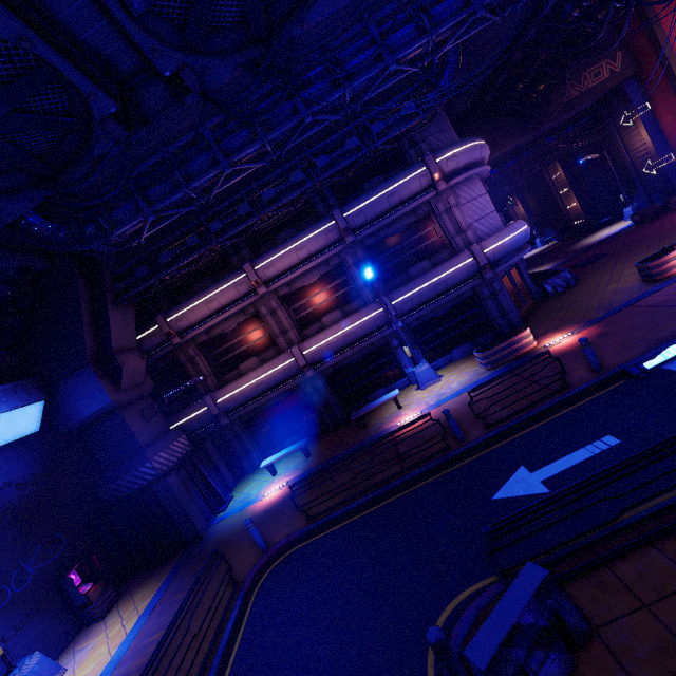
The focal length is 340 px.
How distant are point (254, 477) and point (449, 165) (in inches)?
697

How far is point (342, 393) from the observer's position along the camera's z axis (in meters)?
17.9

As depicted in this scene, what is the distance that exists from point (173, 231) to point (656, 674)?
1985cm

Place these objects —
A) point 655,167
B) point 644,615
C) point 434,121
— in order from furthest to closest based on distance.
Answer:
point 655,167
point 434,121
point 644,615

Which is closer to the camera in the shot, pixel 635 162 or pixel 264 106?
pixel 264 106

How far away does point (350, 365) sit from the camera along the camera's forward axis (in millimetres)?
17812

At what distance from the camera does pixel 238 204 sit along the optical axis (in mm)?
13836

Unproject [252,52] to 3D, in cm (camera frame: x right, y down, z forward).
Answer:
(-206, -692, 819)

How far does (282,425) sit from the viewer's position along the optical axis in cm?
1823

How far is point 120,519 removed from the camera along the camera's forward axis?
538 inches

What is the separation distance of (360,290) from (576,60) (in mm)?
15897

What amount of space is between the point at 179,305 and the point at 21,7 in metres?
12.2

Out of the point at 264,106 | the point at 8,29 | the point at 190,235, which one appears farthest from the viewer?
the point at 190,235

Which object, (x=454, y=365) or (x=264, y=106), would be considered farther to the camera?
(x=454, y=365)

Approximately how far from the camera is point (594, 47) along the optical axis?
1706 cm

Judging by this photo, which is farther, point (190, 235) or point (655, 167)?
point (655, 167)

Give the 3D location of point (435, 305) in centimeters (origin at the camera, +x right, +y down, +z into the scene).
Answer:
(474, -156, 1639)

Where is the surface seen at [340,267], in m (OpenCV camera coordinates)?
(0.14, -3.60, 17.34)

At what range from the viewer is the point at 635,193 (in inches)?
1076

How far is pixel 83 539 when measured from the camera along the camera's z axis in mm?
13141

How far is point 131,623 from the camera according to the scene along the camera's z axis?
1027 cm

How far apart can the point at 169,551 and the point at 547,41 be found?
29.3 metres

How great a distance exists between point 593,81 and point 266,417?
30664 millimetres
